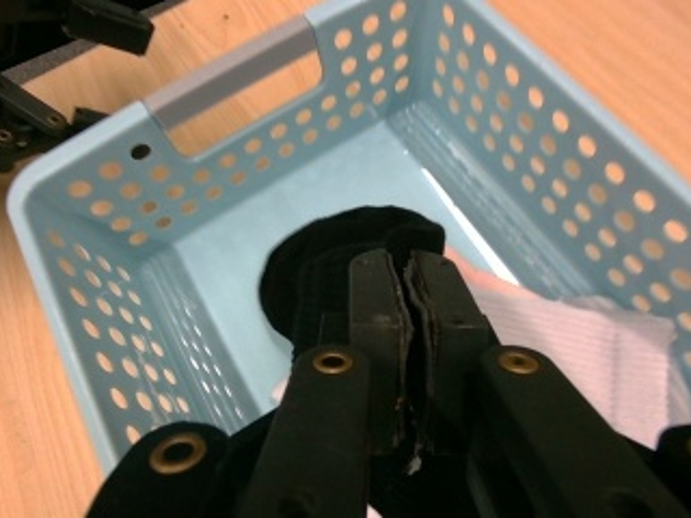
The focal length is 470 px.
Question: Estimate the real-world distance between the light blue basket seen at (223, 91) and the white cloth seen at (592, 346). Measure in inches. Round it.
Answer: 8

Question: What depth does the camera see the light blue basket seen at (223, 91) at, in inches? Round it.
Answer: 8

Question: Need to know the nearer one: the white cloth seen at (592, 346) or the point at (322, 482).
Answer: point at (322, 482)

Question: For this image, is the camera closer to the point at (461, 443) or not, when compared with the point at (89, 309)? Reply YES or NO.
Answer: YES

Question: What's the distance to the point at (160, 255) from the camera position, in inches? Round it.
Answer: 10

